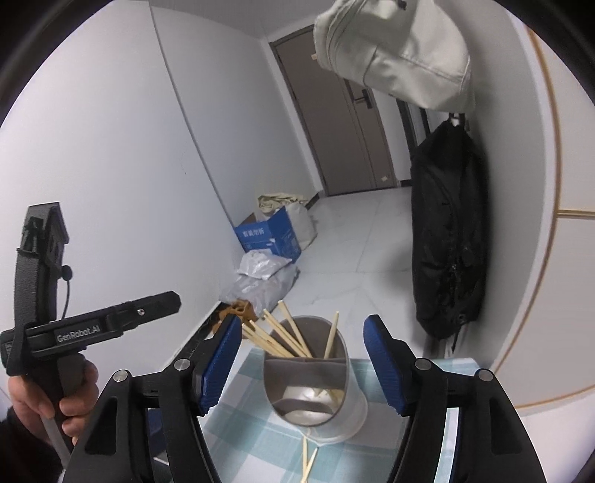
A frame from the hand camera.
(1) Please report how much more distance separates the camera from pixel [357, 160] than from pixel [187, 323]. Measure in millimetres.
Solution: 1133 mm.
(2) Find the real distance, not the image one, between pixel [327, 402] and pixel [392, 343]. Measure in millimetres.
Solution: 182 mm.
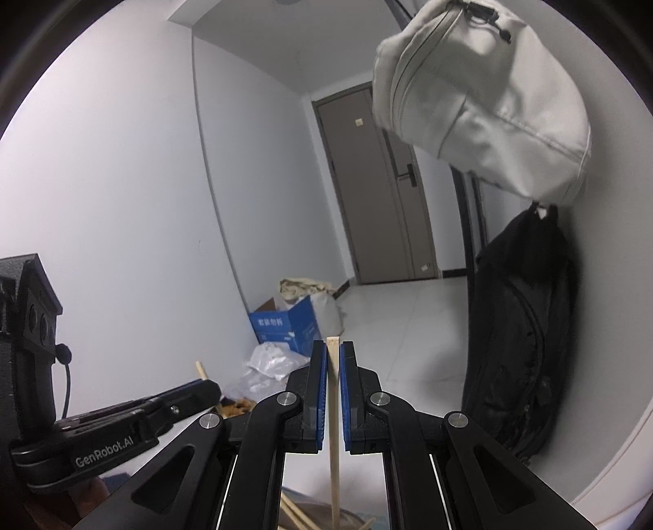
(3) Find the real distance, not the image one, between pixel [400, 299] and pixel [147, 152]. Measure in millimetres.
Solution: 1991 mm.
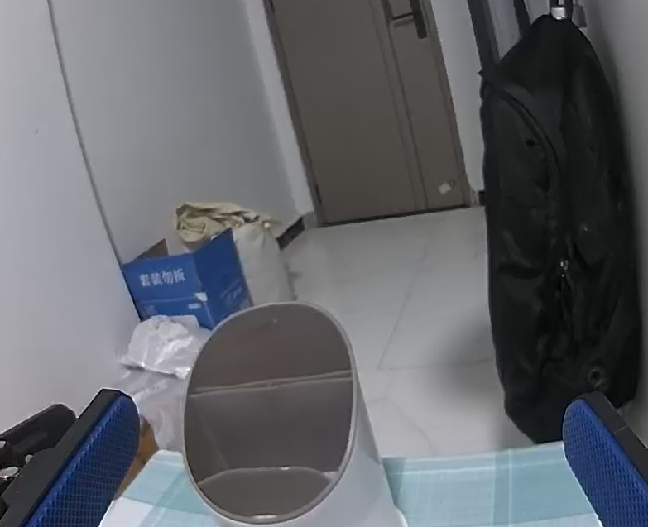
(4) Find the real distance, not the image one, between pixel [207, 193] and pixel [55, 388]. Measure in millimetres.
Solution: 1034 mm.
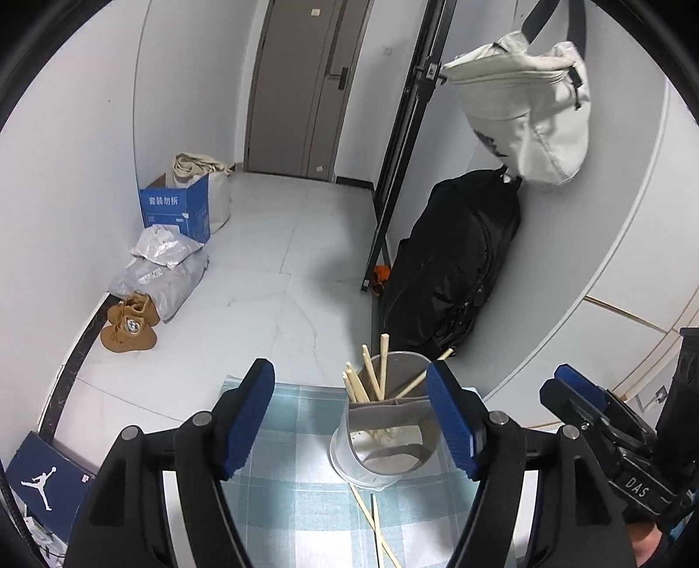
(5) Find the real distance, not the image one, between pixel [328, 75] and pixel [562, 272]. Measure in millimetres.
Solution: 2266 mm.
